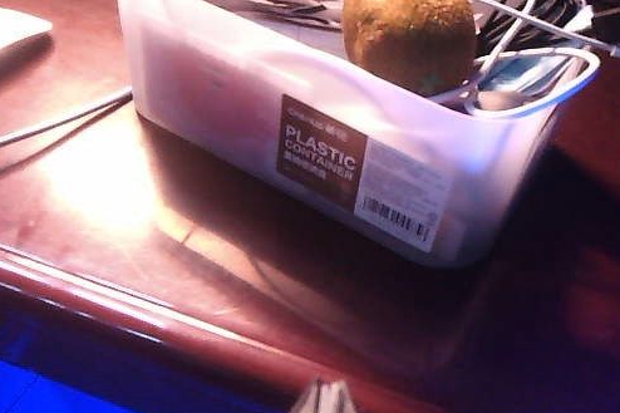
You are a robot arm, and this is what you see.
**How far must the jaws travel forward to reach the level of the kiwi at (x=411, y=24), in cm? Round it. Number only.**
17

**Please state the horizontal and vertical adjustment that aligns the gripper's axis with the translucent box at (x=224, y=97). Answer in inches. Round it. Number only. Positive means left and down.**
[+3, +1]

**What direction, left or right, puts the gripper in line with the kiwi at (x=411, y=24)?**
right

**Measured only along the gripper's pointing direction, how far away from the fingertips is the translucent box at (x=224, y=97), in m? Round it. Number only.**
0.19

